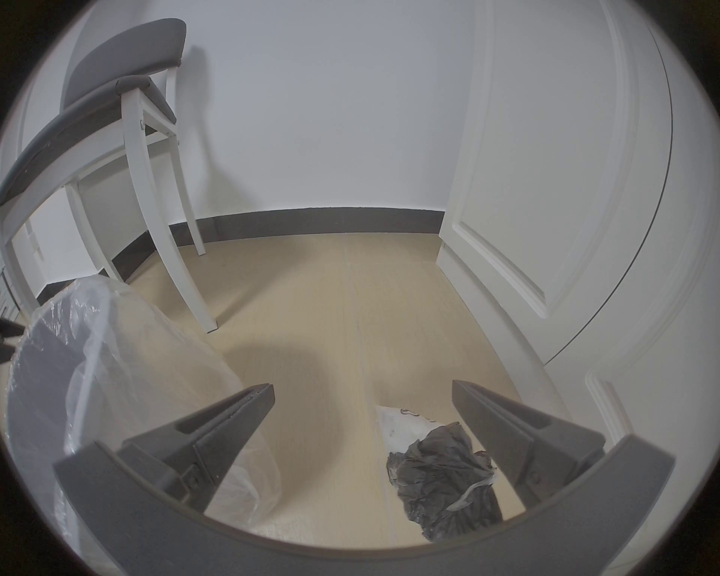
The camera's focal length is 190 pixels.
**Question:** What's the camera depth reading for the spot at pixel (347, 428)?
**Answer:** Looks like 23.1 centimeters.

**Question:** what depth is the spot at pixel (504, 216) at
**Answer:** Looks like 26.9 centimeters.

**Question:** the spot at pixel (467, 210) further than 50 centimeters from cam
(Y/N)
**Answer:** N.

**Question:** I want to know how far the spot at pixel (353, 357) is from the camera.
**Answer:** Somewhere near 31.9 centimeters.

**Question:** Which one is farther, camera-wise: the spot at pixel (517, 178) or the spot at pixel (476, 237)?
**Answer:** I think the spot at pixel (476, 237).

**Question:** camera to the spot at pixel (467, 161) distance pls
**Answer:** Maybe 33.6 centimeters.

**Question:** Distance of the spot at pixel (504, 216) relative to the spot at pixel (347, 428)?
**Answer:** 40.8 centimeters or so.

